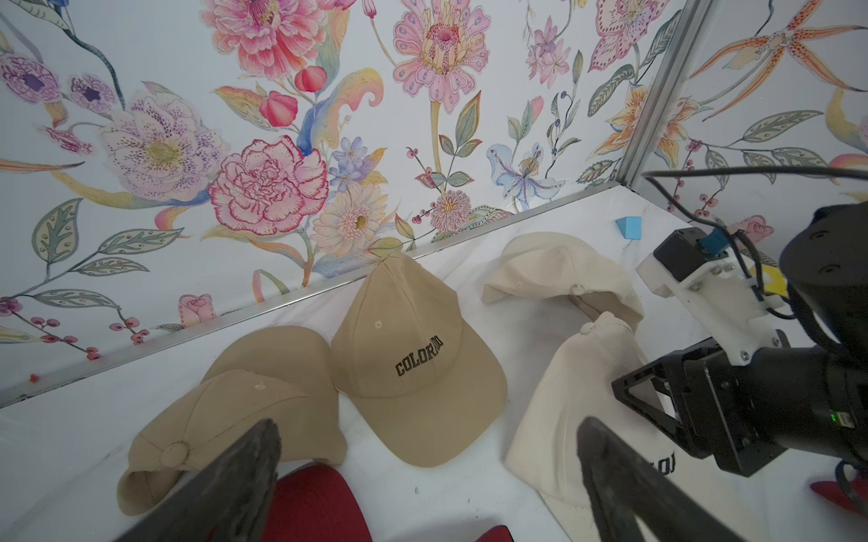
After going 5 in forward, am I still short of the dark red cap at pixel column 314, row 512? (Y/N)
N
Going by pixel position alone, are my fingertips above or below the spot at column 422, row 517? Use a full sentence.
In the photo, the fingertips are above the spot at column 422, row 517.
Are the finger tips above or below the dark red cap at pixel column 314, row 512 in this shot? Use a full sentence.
In the shot, the finger tips are above the dark red cap at pixel column 314, row 512.
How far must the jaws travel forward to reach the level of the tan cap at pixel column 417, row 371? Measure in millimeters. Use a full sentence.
Along where the gripper points, the separation between its tips and the tan cap at pixel column 417, row 371 is 196 mm.
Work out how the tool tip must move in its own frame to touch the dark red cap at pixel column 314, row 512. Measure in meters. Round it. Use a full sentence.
Measured from the fingertips in gripper coordinates, the dark red cap at pixel column 314, row 512 lies 0.10 m left, 0.22 m down and 0.09 m forward.
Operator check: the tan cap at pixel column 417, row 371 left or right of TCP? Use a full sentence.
In the photo, the tan cap at pixel column 417, row 371 is found to the left of the gripper.
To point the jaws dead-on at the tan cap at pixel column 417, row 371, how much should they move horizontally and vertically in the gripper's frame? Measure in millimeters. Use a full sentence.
The alignment correction needed for the tan cap at pixel column 417, row 371 in the gripper's frame is 14 mm left and 171 mm down.
